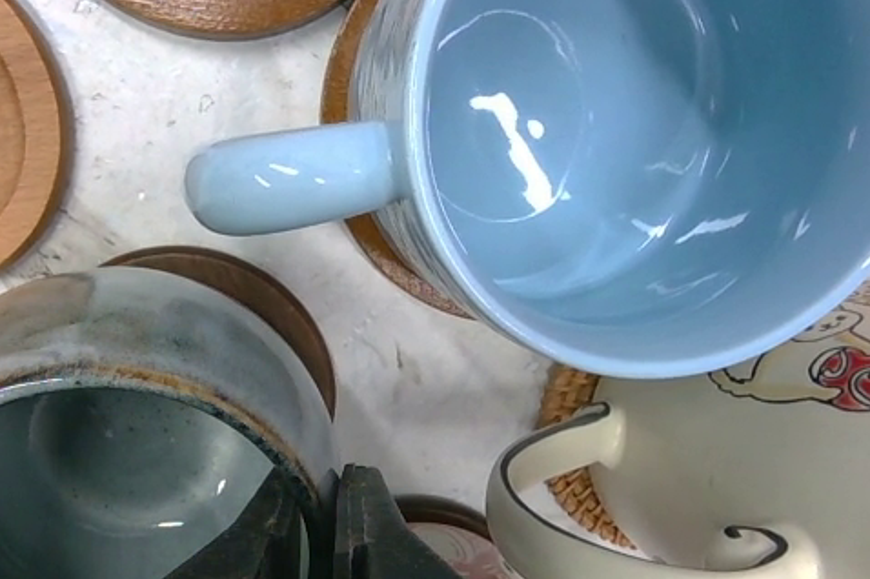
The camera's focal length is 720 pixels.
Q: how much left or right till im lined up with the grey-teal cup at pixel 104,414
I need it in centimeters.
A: Approximately 6 centimeters left.
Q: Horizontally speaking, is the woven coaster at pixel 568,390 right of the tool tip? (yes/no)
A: yes
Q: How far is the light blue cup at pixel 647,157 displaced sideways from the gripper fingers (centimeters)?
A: From here, 9 centimeters right.
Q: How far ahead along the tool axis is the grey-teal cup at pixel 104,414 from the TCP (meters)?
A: Approximately 0.03 meters.
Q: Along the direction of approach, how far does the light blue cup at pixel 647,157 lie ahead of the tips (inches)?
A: 3 inches in the pointing direction.
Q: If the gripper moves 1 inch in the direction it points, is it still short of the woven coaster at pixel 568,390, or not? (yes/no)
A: yes
